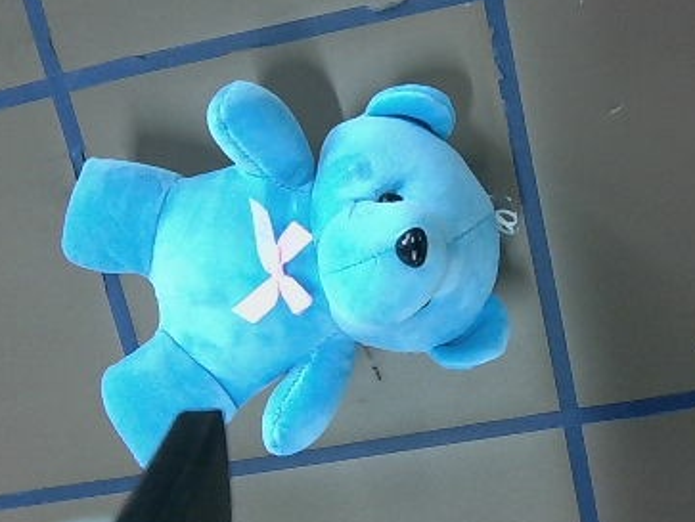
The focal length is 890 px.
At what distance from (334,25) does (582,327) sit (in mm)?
205

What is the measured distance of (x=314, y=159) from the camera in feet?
1.542

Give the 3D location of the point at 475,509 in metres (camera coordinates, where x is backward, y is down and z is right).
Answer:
(-0.493, 0.137, 0.071)

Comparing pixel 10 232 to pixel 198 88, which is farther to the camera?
pixel 10 232

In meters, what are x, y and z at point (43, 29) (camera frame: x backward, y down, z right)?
(-0.483, -0.124, -0.162)

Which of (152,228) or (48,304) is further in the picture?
(48,304)

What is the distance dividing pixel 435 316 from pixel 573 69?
0.146m

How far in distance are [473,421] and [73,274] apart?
23.6cm

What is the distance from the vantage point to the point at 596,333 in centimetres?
46.1

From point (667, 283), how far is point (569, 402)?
82mm

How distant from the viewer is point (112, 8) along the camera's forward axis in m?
0.474

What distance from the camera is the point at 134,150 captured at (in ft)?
1.596

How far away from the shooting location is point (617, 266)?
0.452 metres

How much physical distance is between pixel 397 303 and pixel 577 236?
0.119 meters

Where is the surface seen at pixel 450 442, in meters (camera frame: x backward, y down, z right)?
(-0.488, 0.099, 0.057)

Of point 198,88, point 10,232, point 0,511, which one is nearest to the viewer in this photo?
point 198,88

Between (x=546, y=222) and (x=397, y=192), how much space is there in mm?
97

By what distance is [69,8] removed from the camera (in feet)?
1.570

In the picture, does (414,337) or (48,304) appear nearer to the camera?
(414,337)

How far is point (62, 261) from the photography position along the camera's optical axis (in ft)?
1.671

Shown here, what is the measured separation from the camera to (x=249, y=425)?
0.509m

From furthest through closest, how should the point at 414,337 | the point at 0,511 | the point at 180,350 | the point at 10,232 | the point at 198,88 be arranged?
the point at 0,511, the point at 10,232, the point at 198,88, the point at 180,350, the point at 414,337

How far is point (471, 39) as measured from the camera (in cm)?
44.2
